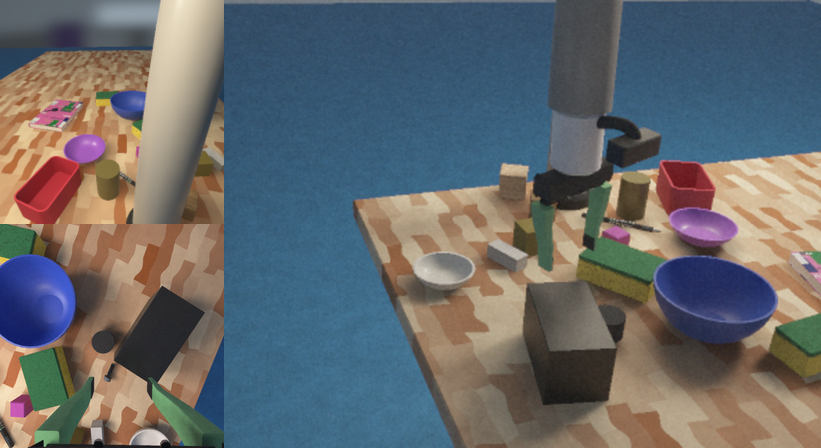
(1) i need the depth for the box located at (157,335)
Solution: 16.7 centimeters
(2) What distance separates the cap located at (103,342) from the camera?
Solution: 21.4 centimeters
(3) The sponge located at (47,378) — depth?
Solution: 21.2 centimeters
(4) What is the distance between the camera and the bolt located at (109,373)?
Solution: 23.2 centimeters
